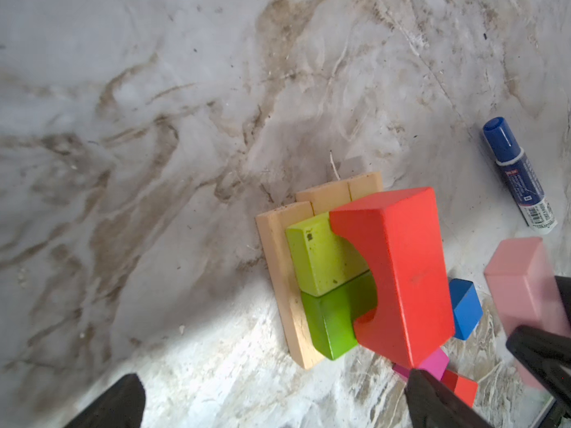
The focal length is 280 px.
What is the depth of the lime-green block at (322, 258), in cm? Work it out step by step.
True size ≈ 3.2 cm
Edges: (302, 221), (338, 285)
Size in the image = √((338 − 302)² + (285 − 221)²) = 73 px
Distance = focal length × true size / size in the image = 280 × 3.2 / 73 = 12.3 cm
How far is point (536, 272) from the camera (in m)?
0.117
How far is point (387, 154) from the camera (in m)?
0.177
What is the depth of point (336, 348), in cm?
12.5
